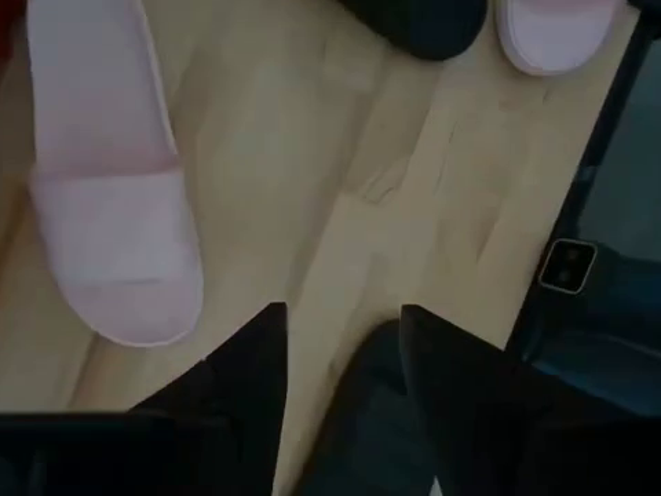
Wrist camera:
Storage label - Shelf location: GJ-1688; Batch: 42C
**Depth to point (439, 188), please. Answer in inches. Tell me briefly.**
Maybe 14.9 in.

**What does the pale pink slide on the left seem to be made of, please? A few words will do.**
Soft foam or rubber

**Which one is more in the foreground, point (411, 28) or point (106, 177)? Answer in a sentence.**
The nearer one is point (106, 177).

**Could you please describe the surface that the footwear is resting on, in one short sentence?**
The footwear is resting on a light-coloured, wood-look surface.

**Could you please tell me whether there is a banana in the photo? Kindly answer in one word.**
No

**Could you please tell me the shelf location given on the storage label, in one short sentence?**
The shelf location is GJ-1688.

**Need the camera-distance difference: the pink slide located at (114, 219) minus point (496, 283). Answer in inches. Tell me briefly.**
About -5.5 in.

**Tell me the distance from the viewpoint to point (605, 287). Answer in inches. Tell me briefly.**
Depth: 14.3 in.

